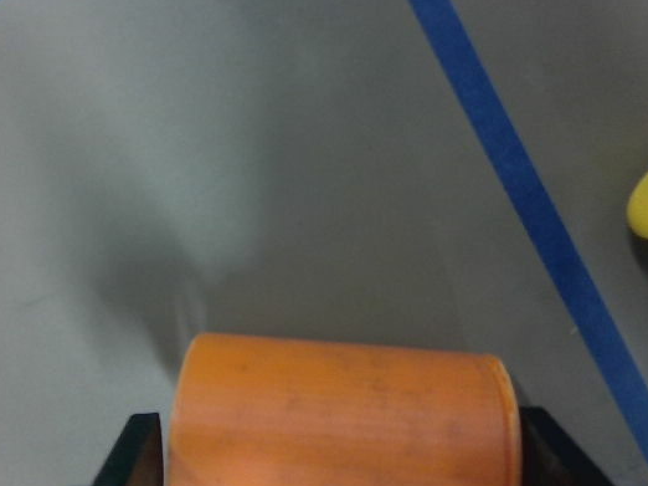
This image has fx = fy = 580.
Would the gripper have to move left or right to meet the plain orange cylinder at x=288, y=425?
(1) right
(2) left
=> (2) left
